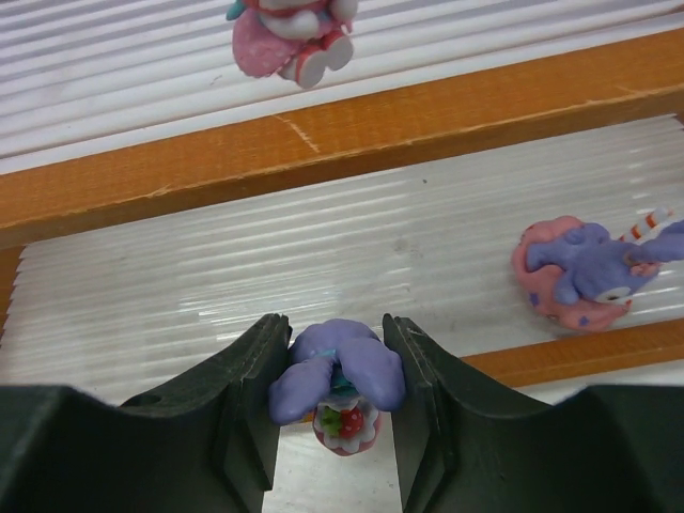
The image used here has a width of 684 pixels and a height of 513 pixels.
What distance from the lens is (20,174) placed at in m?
0.113

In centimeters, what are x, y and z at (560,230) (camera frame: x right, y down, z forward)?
(11.5, -1.3, 21.7)

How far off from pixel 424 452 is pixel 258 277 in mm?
199

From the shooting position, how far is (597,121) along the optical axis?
0.100 metres

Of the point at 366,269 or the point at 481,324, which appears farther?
the point at 366,269

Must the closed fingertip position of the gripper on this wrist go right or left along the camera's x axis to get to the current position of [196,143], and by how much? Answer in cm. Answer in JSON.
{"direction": "left", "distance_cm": 3.5}

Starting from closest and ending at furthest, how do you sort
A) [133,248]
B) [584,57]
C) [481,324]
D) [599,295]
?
[584,57] < [599,295] < [481,324] < [133,248]

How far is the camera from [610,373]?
0.700 feet

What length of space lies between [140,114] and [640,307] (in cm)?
25.4

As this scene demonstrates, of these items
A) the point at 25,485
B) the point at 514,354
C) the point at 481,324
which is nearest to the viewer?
the point at 25,485

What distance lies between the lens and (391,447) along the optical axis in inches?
8.40

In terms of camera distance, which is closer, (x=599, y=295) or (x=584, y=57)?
(x=584, y=57)

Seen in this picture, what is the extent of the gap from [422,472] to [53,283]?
0.297 metres

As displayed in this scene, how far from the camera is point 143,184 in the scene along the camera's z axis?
105mm

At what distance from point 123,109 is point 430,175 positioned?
0.647 feet

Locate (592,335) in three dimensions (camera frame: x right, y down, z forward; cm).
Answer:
(12.6, 4.0, 20.7)

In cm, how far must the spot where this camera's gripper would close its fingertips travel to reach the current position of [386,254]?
11.8

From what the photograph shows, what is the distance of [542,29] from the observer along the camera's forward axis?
11.6 cm

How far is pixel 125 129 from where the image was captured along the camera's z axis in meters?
0.123

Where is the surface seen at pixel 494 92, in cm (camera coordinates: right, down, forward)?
(3.7, -3.9, 10.1)

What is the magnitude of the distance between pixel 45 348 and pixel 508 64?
11.91 inches

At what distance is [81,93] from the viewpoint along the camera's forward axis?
0.137 metres

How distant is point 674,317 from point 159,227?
1.042 feet

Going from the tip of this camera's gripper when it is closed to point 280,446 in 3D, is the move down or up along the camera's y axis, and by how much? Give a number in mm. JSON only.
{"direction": "down", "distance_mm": 82}

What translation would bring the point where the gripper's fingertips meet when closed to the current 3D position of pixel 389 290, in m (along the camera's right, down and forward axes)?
(0.033, 0.002, 0.101)

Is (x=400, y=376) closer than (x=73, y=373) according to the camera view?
Yes

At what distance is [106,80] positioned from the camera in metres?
0.139
